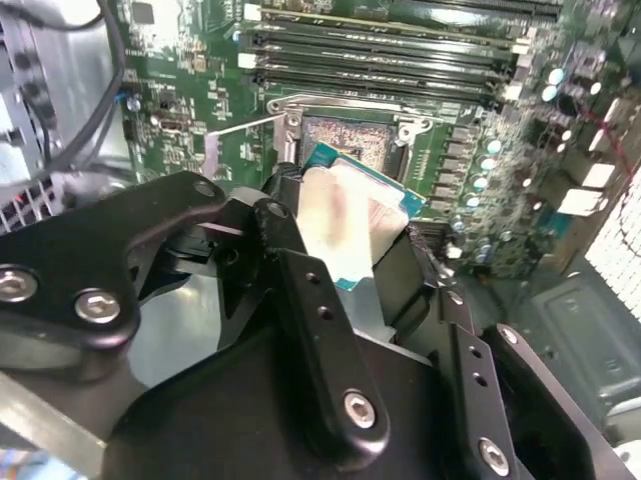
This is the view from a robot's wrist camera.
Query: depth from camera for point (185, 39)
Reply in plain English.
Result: That's 0.223 m.
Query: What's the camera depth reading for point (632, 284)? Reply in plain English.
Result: 0.220 m from the camera.
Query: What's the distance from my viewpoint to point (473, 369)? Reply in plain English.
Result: Depth: 0.086 m.
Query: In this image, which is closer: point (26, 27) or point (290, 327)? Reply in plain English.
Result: Point (290, 327) is closer.
